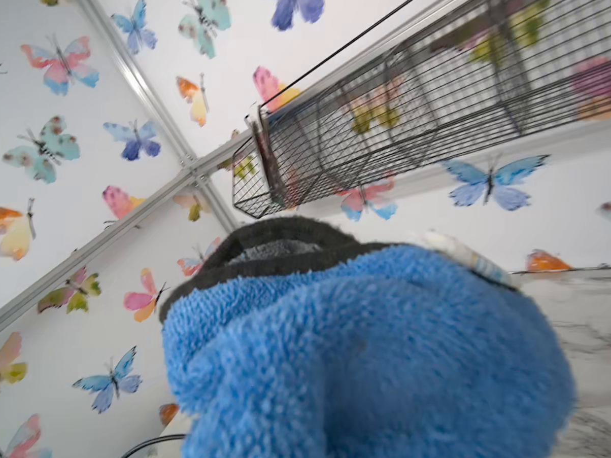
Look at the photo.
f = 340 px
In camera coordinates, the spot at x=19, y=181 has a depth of 63.1 cm.
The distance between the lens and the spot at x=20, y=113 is 64.7 cm.
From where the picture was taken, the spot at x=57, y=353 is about 63.4 cm away.
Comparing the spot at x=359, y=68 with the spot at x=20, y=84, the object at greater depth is the spot at x=20, y=84.
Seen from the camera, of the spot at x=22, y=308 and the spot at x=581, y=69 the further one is the spot at x=22, y=308.
